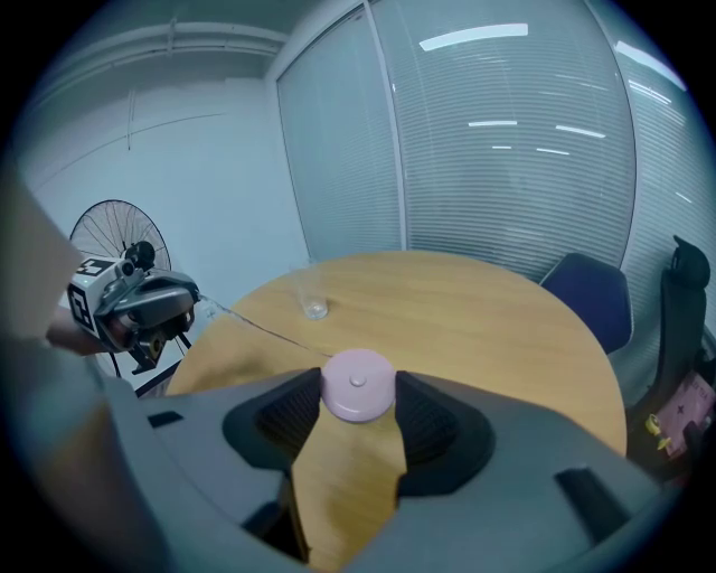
1. Tell me the distance between the surface at x=389, y=169 and the surface at x=357, y=237. Answer in cm.
50.2cm
2. ok so the surface at x=509, y=306 and the surface at x=457, y=196, which one is further away from the camera in this shot
The surface at x=457, y=196
3. The surface at x=389, y=169 — depth, in cm?
79.1cm
4. How far into the scene is the surface at x=305, y=200, counting from the camera, in cm?
134.4cm
5. How far away does the surface at x=357, y=237 sit from the point where this was shot, in cm?
116.4cm
6. Estimate how far the surface at x=509, y=306 lies from the surface at x=481, y=163 in the physical scene. Answer in cm.
61.5cm
